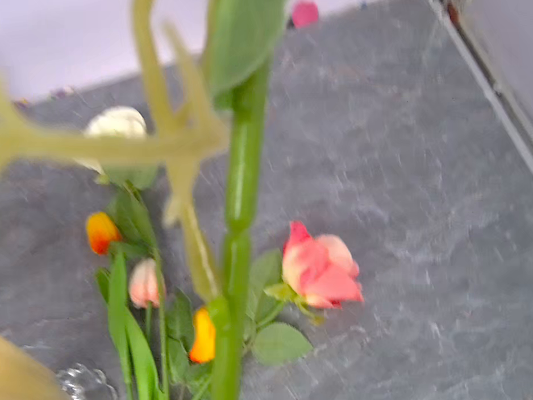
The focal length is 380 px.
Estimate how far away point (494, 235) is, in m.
0.338
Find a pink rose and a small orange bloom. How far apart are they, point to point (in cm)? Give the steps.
Pink rose: at (318, 263), depth ~ 30.8 cm
Small orange bloom: at (102, 232), depth ~ 39.0 cm
Difference across the image ~ 19.9 cm
Depth difference = 39.0 - 30.8 = 8.2 cm
Straight-line distance = sqrt(difference across the image**2 + depth difference**2) = sqrt(19.9**2 + 8.2**2) = 21.5 cm
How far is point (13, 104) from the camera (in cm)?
54.4
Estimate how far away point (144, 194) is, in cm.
43.3
